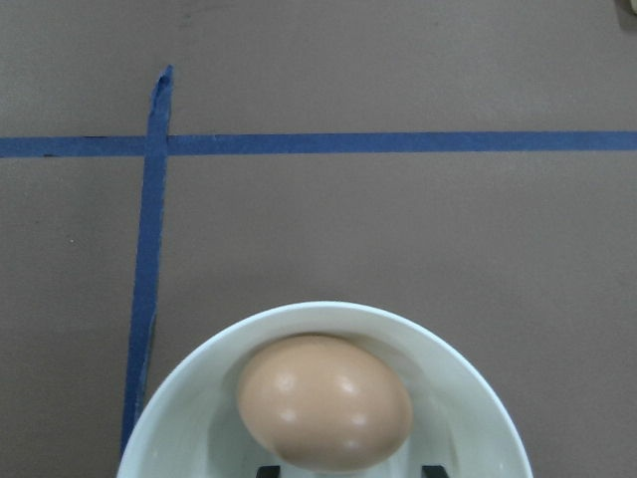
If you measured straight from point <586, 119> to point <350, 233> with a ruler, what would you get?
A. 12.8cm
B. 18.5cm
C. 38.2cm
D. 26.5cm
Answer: A
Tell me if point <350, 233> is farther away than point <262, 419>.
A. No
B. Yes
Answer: B
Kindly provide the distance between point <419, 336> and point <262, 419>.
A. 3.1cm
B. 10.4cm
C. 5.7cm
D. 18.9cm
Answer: C
